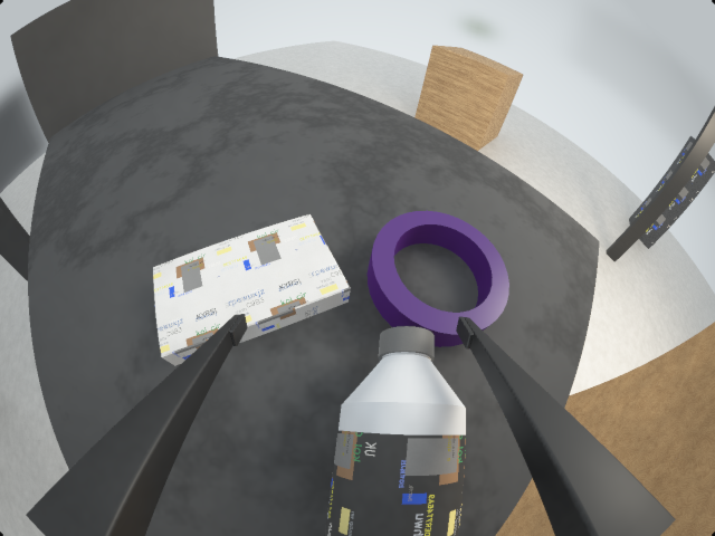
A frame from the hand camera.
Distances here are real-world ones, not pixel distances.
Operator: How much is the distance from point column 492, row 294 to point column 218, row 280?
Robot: 0.19 metres.
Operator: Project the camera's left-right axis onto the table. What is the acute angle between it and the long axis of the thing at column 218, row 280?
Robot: 27 degrees.
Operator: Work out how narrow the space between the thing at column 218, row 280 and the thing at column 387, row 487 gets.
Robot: 0.04 metres.
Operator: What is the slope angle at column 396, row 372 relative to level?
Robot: 43 degrees.
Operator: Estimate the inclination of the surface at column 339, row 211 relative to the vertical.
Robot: 90 degrees.
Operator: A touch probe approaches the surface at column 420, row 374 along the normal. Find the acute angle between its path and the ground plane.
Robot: 55 degrees.
